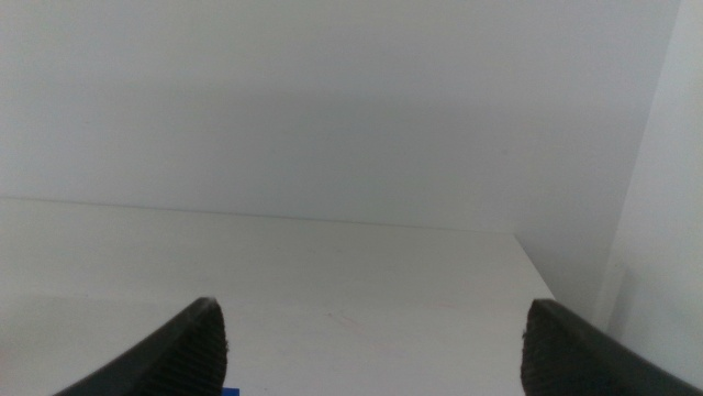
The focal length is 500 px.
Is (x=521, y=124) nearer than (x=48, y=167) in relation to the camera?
Yes

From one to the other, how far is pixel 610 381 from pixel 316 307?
40.9 cm

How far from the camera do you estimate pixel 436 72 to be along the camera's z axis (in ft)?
1.961

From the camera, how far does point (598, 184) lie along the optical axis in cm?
64.2

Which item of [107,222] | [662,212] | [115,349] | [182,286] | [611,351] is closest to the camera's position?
[611,351]

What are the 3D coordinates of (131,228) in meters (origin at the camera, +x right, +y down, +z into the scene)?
(-0.263, 0.034, 0.616)

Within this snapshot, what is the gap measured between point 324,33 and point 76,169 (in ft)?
1.232

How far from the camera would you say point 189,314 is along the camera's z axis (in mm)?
105

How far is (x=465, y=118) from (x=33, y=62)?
537 millimetres

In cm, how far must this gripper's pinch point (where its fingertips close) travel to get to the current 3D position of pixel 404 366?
30.7

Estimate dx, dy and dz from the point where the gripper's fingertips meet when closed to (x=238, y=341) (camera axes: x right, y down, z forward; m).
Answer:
(-0.097, 0.088, 0.304)

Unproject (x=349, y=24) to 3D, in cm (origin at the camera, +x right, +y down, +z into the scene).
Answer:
(0.7, -20.5, 58.2)

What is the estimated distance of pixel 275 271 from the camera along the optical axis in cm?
53.9

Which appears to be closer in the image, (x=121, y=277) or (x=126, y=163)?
(x=121, y=277)

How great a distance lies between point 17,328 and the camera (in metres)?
0.421

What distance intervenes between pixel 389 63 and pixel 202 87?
0.231m

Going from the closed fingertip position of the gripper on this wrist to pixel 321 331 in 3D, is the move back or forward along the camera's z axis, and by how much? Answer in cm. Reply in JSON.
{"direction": "forward", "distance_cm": 32.4}

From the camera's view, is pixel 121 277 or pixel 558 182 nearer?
pixel 121 277

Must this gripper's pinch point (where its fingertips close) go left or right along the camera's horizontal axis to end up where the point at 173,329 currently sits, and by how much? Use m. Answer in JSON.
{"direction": "left", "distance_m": 0.041}

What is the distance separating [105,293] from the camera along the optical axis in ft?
1.570

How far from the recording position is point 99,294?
478mm

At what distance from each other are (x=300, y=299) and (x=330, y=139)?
0.228 meters

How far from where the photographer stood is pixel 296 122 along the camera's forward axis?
0.627 meters

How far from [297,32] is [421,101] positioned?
0.170 meters

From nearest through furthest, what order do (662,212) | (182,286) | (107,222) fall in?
(182,286) < (662,212) < (107,222)

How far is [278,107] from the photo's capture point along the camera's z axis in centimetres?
62.0

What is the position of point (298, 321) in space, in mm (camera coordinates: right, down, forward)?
(-42, 111, 455)
